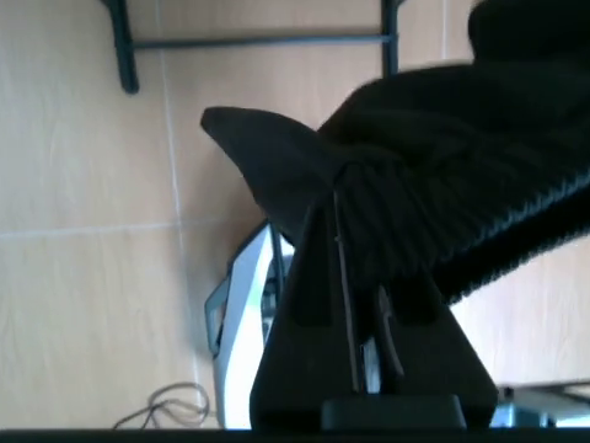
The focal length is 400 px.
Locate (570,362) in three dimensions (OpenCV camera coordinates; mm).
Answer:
(1045, 534, 1461)

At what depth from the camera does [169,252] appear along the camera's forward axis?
1225 mm

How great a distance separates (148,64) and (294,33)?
0.420 meters

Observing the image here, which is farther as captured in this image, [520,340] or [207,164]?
[520,340]

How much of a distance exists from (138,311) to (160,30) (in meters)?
0.811

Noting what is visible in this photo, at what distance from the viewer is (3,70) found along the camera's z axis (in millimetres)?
1101

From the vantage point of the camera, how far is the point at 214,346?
1.071 metres

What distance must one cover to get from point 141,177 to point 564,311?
4.975 feet

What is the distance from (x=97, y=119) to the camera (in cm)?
114.4

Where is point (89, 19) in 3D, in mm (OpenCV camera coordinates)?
(-549, -541, 1107)

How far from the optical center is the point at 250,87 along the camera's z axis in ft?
3.878

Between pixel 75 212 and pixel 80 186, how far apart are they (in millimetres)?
75

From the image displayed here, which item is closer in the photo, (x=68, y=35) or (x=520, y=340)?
(x=68, y=35)

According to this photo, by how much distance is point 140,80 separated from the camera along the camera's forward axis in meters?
1.146

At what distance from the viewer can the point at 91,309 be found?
1.220m

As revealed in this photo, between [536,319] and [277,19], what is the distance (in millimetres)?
1339

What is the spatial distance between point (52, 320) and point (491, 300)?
1401 mm

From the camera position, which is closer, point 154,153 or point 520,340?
point 154,153

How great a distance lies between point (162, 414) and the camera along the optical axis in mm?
1300

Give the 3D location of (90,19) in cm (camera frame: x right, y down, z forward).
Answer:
(-54.6, -54.1, 110.8)

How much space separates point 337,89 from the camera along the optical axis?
1208 millimetres
